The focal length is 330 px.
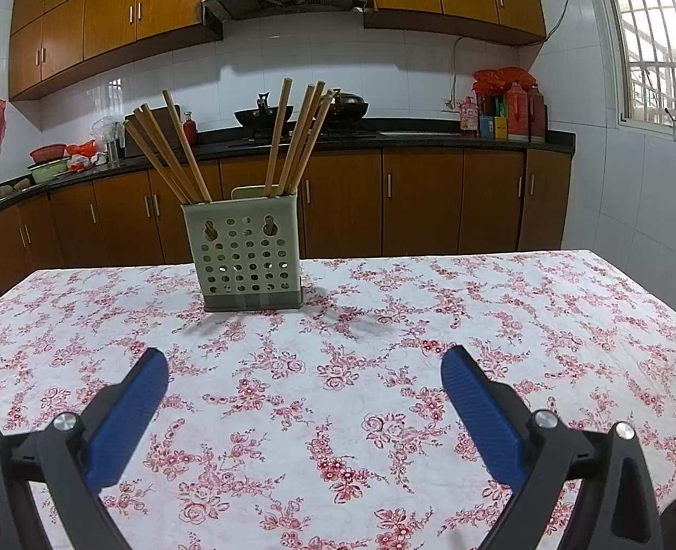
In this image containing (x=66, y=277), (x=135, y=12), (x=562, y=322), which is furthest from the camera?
(x=135, y=12)

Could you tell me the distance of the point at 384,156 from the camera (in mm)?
1422

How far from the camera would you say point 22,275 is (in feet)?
3.71

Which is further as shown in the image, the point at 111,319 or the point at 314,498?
the point at 111,319

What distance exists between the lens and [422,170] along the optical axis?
1.46 meters

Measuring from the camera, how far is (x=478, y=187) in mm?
1505

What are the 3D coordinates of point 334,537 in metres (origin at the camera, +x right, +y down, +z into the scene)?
(0.003, 0.162, 0.156)

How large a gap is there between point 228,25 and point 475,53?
159.3 cm

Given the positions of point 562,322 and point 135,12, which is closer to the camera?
point 562,322

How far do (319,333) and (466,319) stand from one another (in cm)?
17.5

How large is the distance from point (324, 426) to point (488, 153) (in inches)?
62.22

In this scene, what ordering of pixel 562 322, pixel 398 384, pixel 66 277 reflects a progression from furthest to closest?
1. pixel 66 277
2. pixel 562 322
3. pixel 398 384

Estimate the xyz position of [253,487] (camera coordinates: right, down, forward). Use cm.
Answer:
(-5.4, 14.6, 18.7)

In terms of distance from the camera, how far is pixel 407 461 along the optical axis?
0.683 feet

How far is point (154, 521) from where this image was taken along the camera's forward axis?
14.8 centimetres

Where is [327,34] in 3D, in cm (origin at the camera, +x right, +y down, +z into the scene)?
(-2.6, -143.4, 160.2)

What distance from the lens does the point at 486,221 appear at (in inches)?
62.35

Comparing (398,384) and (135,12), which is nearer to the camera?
(398,384)

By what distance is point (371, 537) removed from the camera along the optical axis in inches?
6.12

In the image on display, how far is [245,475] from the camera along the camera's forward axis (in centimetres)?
19.6

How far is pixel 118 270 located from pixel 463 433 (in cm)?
56.7

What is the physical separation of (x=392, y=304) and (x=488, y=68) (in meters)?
2.13

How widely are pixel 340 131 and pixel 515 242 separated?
1.12 meters
